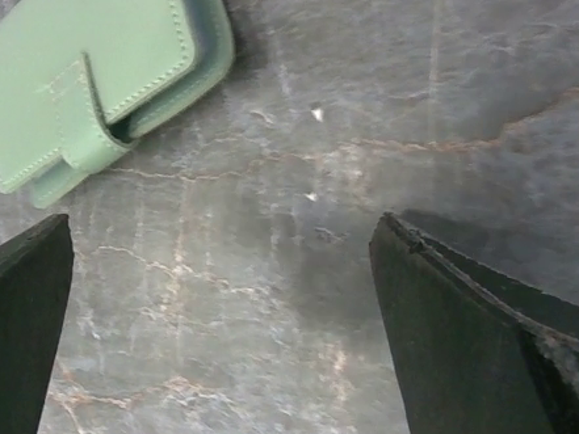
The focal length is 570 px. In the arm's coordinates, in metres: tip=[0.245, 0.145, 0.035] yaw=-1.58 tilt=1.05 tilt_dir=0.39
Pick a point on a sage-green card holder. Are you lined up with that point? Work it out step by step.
Sage-green card holder: at (109, 49)
Going straight down, the gripper lands at: (274, 220)
Error right in the image ≈ -0.046 m
Error up in the image ≈ 0.054 m
Image right, in the arm's axes = (cos(yaw), sin(yaw)) = (cos(-1.58), sin(-1.58)) = (-0.009, -1.000)
Image up, in the arm's axes = (-sin(yaw), cos(yaw)) = (1.000, -0.009)
Move = error right · image right + error up · image up = -0.046 · (-0.009, -1.000) + 0.054 · (1.000, -0.009) = (0.054, 0.046) m
Target = tip + move = (0.245, 0.145) + (0.054, 0.046) = (0.299, 0.191) m
Distance to move = √(0.054² + 0.046²) = 0.071 m
Lined up (within 0.02 m)? 0.071 ≥ 0.02, so no
